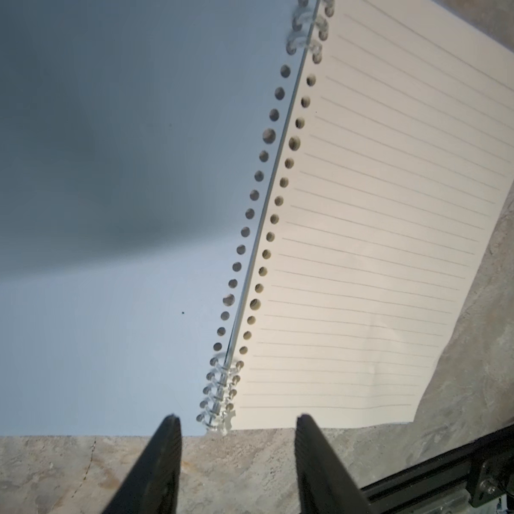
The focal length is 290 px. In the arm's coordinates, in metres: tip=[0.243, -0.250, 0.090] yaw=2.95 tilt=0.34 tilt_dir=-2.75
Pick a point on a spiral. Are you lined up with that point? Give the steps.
Spiral: at (222, 387)
Where the gripper would land: (199, 313)
Offset right in the picture: about 0.013 m
Offset up in the picture: about -0.051 m
Picture right, in the arm's axes = (cos(yaw), sin(yaw)) = (cos(2.95), sin(2.95)) = (-0.982, 0.190)
Picture up, in the arm's axes = (-sin(yaw), cos(yaw)) = (-0.190, -0.982)
Move = offset right * picture right + offset up * picture up = 0.013 * (-0.982, 0.190) + (-0.051) * (-0.190, -0.982) = (-0.003, 0.053) m
Goal = tip + move = (0.243, -0.250) + (-0.003, 0.053) = (0.240, -0.197) m
Length of the move = sqrt((-0.003)^2 + 0.053^2) = 0.053 m
Lined up (within 0.02 m)? 0.053 >= 0.02, so no
